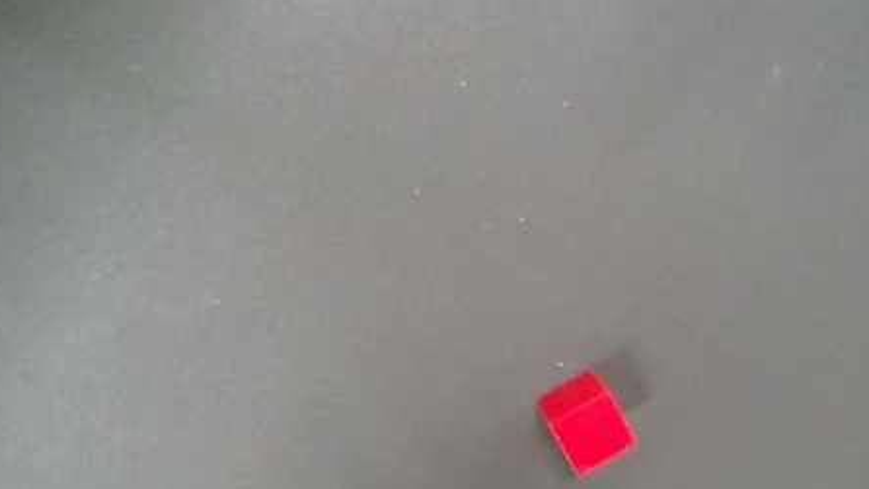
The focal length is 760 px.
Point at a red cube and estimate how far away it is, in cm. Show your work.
Pixel: (581, 410)
Opposite edges: (566, 384), (608, 459)
Size in the image = √((608 - 566)² + (459 - 384)²) = 86 px
Physical size ≈ 4.5 cm
Depth = focal length · physical size / size in the image = 760 · 4.5 / 86 = 39.8 cm
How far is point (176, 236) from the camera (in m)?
0.356
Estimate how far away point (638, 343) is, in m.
0.419
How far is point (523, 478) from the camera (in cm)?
42.5
